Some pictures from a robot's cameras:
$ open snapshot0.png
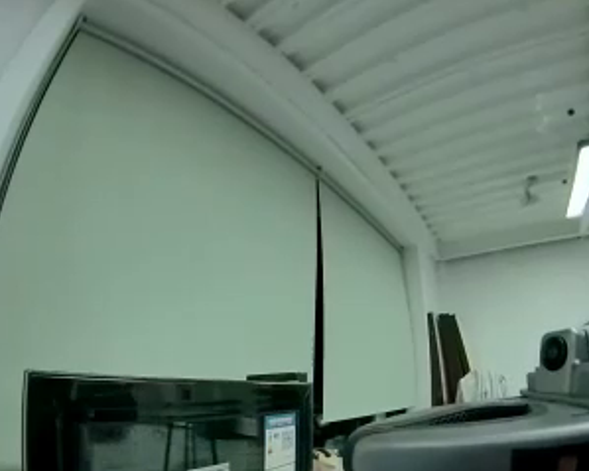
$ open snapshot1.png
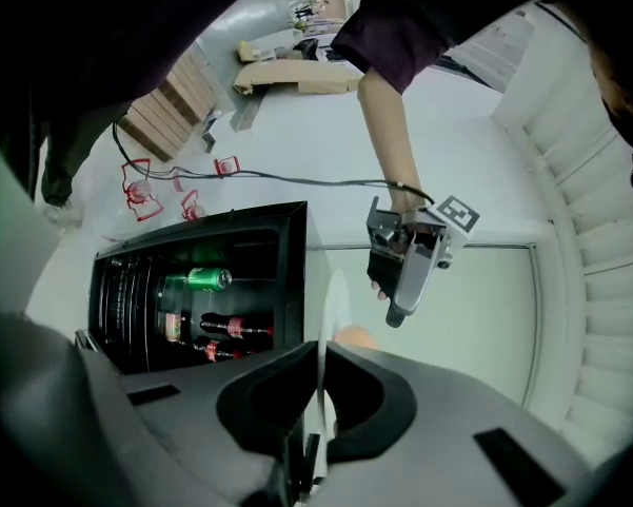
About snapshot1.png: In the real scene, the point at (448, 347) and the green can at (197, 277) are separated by 115 cm, point to point.
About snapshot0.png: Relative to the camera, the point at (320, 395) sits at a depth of 163 cm.
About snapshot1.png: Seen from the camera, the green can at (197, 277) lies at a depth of 36 cm.
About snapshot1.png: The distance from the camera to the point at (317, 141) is 88 cm.
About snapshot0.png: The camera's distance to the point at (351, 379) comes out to 194 cm.
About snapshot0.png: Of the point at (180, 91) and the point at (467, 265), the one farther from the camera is the point at (467, 265).
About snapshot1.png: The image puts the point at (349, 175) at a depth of 79 cm.
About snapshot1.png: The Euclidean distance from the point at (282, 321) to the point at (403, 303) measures 14 cm.
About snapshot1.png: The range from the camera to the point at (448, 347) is 62 cm.
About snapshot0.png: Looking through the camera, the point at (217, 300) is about 125 cm away.
